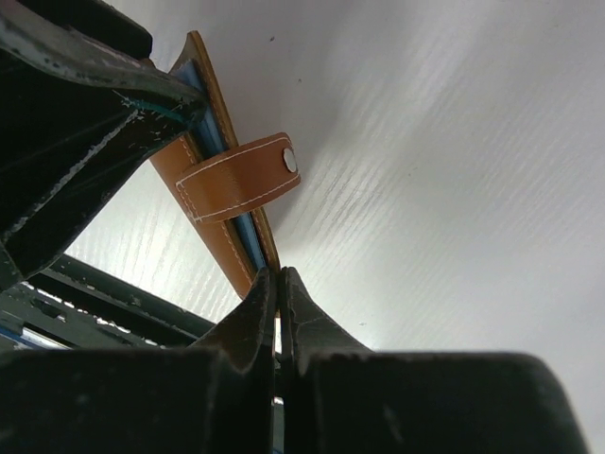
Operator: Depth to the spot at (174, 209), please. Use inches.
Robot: approximately 8.9 inches
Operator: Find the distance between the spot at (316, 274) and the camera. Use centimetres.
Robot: approximately 23.2 centimetres
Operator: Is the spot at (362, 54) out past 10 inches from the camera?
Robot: no
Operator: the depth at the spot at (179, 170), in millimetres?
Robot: approximately 152 millimetres
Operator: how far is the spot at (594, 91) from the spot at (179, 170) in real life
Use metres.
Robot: approximately 0.167 metres
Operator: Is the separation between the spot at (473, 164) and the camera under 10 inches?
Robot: yes
